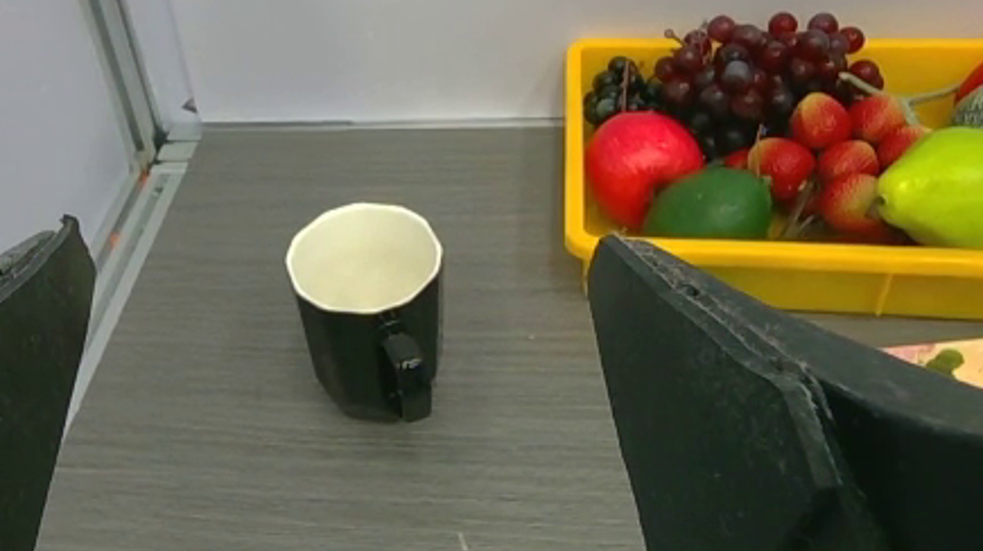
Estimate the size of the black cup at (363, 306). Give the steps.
Physical span ≈ 11.9 cm
Opposite edges: (363, 204), (363, 416)
Span in pixels = 416 - 204 = 212 px
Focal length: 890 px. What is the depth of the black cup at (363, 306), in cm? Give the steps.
Distance from the camera = focal length × physical span / span in pixels = 890 × 11.9 / 212 = 50.0 cm
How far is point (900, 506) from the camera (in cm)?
6.8
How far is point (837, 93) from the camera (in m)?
0.608
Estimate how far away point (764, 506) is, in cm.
9.0
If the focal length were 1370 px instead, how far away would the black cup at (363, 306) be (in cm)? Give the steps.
Distance from the camera = focal length × physical span / span in pixels = 1370 × 11.9 / 212 = 76.9 cm
